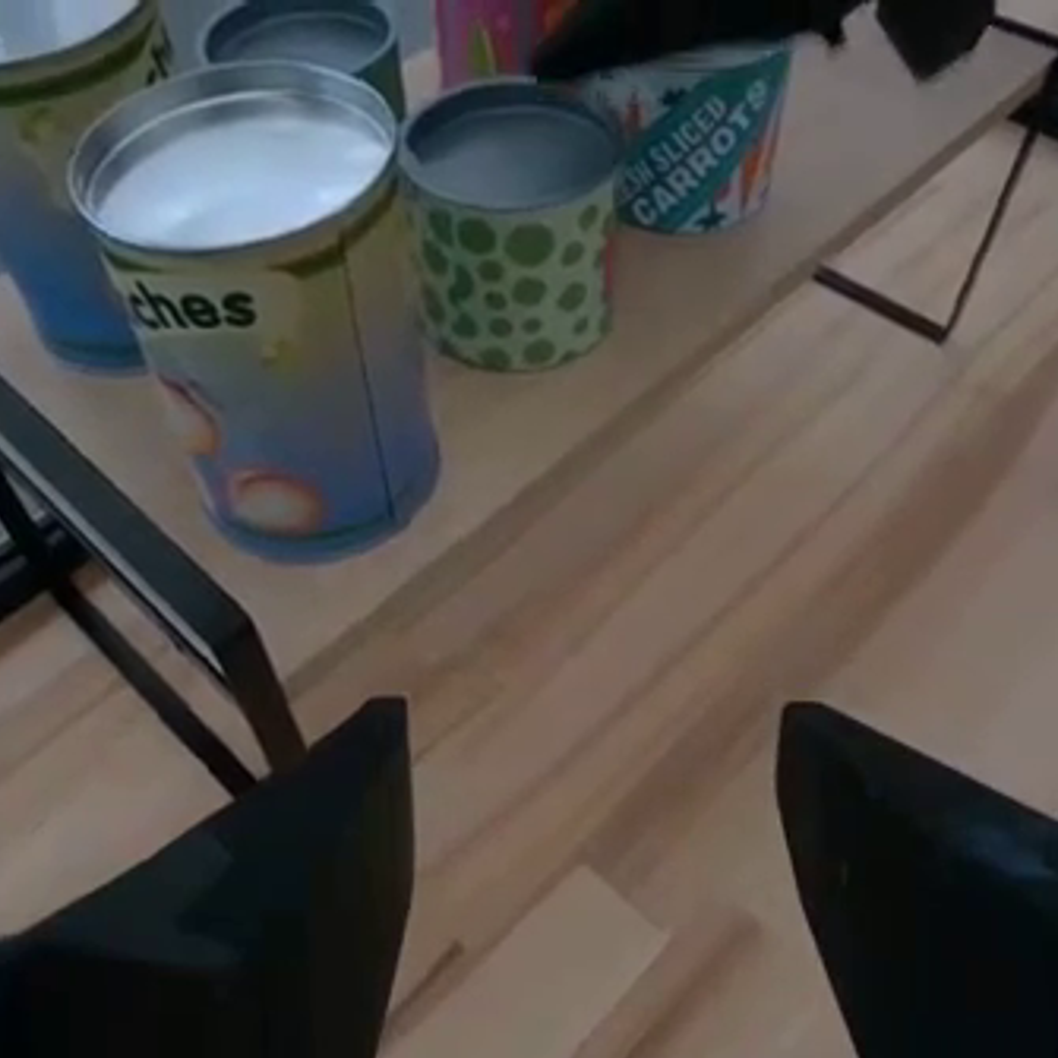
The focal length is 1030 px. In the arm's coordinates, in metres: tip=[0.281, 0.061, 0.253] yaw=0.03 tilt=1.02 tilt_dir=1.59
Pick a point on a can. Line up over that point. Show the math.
Can: pixel (235, 172)
Going straight down, the gripper lands: below the picture
Error right in the picture ≈ -0.068 m
Error up in the picture ≈ 0.142 m
Picture right, in the arm's axes = (cos(yaw), sin(yaw)) = (cos(0.03), sin(0.03)) = (1.000, 0.030)
Picture up, in the arm's axes = (-sin(yaw), cos(yaw)) = (-0.030, 1.000)
Move = error right × picture right + error up × picture up = -0.068 × (1.000, 0.030) + 0.142 × (-0.030, 1.000) = (-0.072, 0.140) m
Goal = tip + move = (0.281, 0.061) + (-0.072, 0.140) = (0.209, 0.201) m
Length of the move = √((-0.072)² + 0.140²) = 0.157 m
Lined up before moving (within 0.02 m)? 0.157 ≥ 0.02, so no
